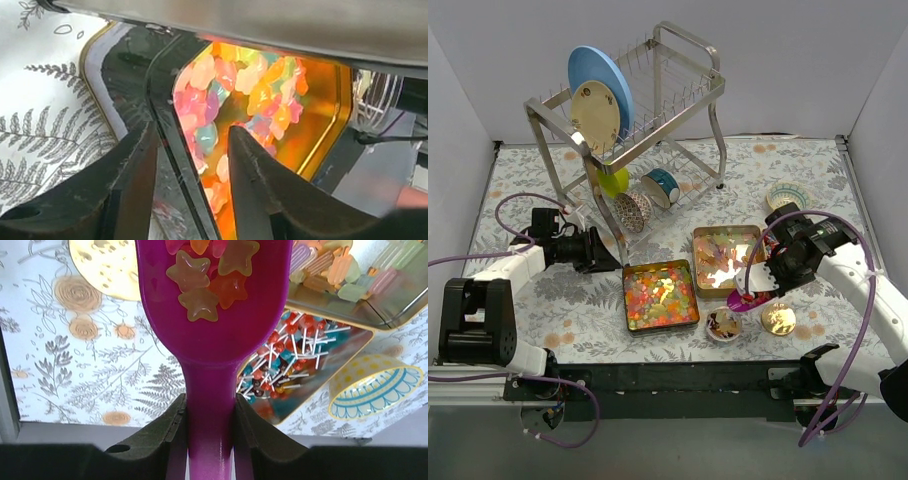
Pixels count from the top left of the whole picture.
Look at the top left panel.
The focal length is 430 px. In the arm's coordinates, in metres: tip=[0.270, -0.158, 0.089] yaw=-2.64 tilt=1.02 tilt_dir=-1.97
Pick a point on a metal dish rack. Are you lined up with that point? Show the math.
Metal dish rack: pixel (314, 17)
Where the gripper would land if it went straight down: (64, 88)
Gap right in the picture ≈ -0.009 m (measured parallel to the ground, though from here the point appears right of the landing spot)
Gap up in the picture ≈ 0.047 m
Picture right, in the arm's axes = (cos(yaw), sin(yaw)) = (cos(-2.64), sin(-2.64)) = (-0.877, -0.481)
Picture up, in the arm's axes = (-sin(yaw), cos(yaw)) = (0.481, -0.877)
Move = gap right × picture right + gap up × picture up = -0.009 × (-0.877, -0.481) + 0.047 × (0.481, -0.877) = (0.030, -0.037) m
Target = tip + move = (0.270, -0.158) + (0.030, -0.037) = (0.300, -0.195) m
Length of the move = √(0.030² + (-0.037)²) = 0.048 m
Lined up (within 0.02 m)? 0.048 ≥ 0.02, so no
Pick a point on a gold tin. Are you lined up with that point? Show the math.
Gold tin: pixel (326, 110)
Where the gripper would land if it went straight down: (64, 88)
Gap right in the picture ≈ 0.219 m
Gap up in the picture ≈ -0.071 m
Picture right, in the arm's axes = (cos(yaw), sin(yaw)) = (cos(-2.64), sin(-2.64)) = (-0.877, -0.481)
Picture up, in the arm's axes = (-sin(yaw), cos(yaw)) = (0.481, -0.877)
Move = gap right × picture right + gap up × picture up = 0.219 × (-0.877, -0.481) + (-0.071) × (0.481, -0.877) = (-0.226, -0.043) m
Target = tip + move = (0.270, -0.158) + (-0.226, -0.043) = (0.044, -0.201) m
Length of the move = √((-0.226)² + (-0.043)²) = 0.230 m
Lined up (within 0.02 m)? 0.230 ≥ 0.02, so no
